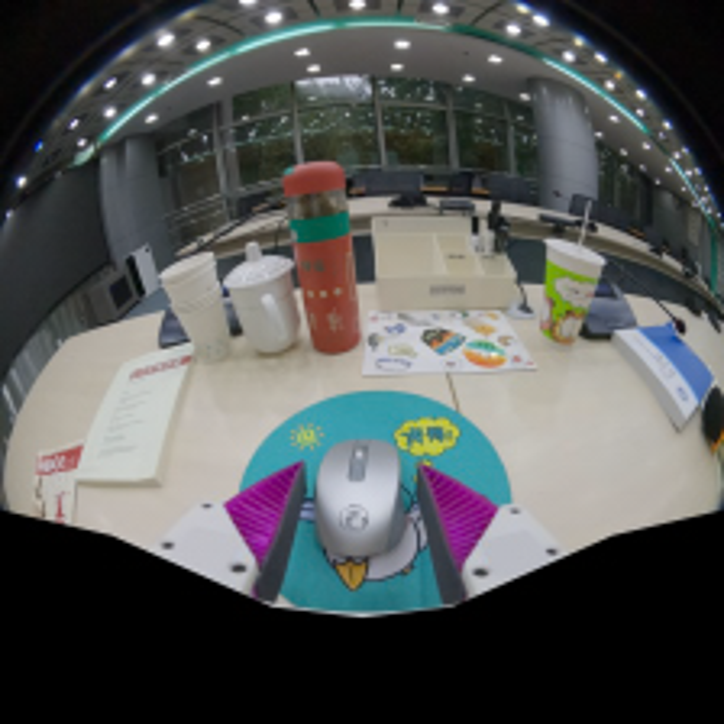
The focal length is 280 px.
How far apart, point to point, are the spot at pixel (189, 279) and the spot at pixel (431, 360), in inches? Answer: ~12.0 inches
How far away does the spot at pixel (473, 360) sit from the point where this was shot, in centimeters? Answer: ~31.7 centimeters
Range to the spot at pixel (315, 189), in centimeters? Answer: ~23.5 centimeters
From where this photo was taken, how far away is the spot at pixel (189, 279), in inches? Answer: ~11.1 inches
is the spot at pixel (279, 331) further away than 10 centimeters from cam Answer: yep
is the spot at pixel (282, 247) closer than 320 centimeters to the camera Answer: yep
